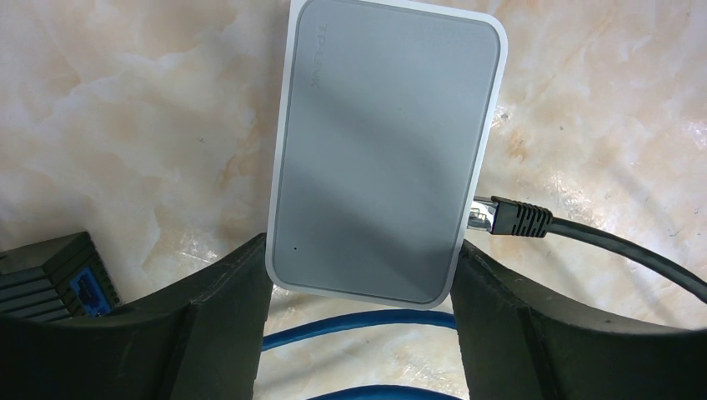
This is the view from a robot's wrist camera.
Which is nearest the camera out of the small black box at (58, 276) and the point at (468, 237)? the small black box at (58, 276)
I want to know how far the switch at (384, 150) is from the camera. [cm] 12.0 cm
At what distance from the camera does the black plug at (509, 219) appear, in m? 0.133 m
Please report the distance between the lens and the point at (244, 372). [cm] 10.9 cm
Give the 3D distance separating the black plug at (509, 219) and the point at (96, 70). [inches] 6.1 in
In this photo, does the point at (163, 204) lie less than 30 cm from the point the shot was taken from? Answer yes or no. yes
